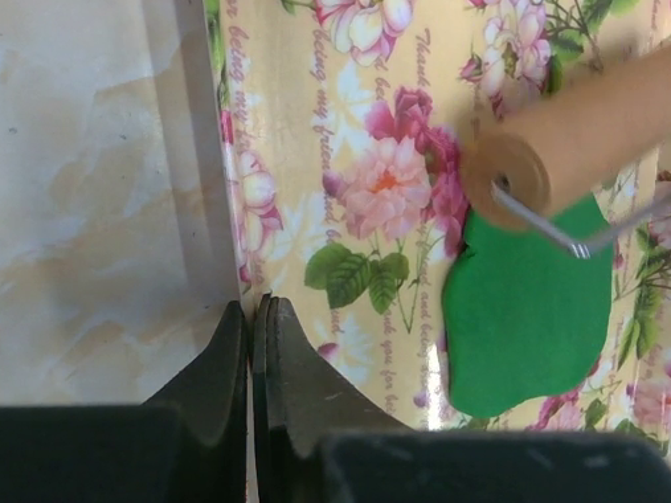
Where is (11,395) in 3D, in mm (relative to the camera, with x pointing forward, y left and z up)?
(122, 74, -33)

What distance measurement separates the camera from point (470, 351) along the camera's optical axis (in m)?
0.20

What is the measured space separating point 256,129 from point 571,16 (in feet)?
0.40

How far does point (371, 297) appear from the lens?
17.5 cm

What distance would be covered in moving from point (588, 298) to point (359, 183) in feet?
0.41

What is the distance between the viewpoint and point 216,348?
0.355 ft

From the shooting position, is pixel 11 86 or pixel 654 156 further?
pixel 654 156

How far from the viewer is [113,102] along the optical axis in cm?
12.0

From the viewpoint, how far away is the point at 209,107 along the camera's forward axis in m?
0.13

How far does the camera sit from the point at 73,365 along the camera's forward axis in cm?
13.0

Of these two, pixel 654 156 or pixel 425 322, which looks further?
pixel 654 156

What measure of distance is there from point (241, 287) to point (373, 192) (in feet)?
0.16

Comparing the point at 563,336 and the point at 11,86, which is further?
the point at 563,336

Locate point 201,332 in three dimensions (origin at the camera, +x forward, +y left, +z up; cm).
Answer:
(14.8, 3.5, -2.1)

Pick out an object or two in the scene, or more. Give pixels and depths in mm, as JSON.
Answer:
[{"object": "dough", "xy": [527, 305], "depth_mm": 215}]

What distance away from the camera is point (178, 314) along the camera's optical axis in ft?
0.47

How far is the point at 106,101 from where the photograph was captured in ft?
0.39

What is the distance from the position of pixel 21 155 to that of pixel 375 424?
0.09 metres
